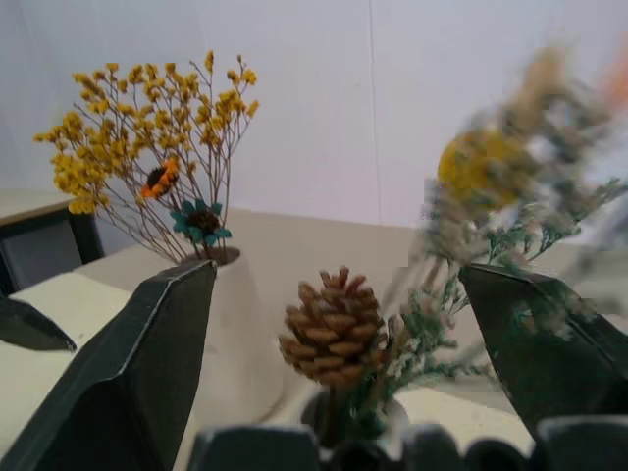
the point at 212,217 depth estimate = 29.2 centimetres
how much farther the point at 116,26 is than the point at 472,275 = 80.7 centimetres
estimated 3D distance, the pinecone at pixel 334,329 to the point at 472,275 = 6.8 centimetres
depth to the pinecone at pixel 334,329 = 15.3 centimetres
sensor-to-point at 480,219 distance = 11.3 centimetres
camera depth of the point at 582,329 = 6.6 centimetres
